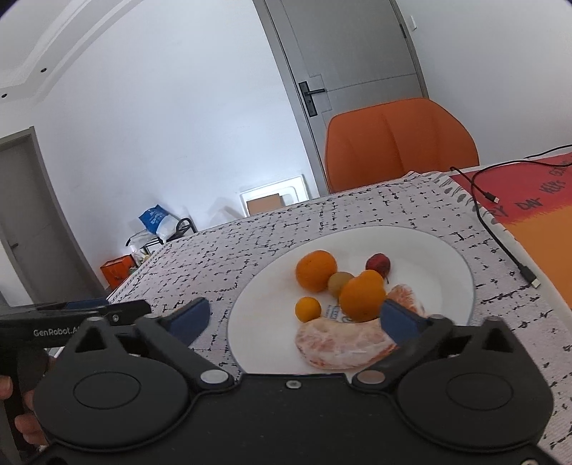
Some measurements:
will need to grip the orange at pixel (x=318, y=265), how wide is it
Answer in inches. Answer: 1.3 inches
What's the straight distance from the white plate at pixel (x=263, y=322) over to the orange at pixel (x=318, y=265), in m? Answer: 0.074 metres
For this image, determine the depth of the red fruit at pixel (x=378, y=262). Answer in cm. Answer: 24.3 centimetres
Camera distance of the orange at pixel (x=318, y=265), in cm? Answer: 25.3 centimetres
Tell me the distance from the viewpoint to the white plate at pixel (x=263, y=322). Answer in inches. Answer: 9.1 inches
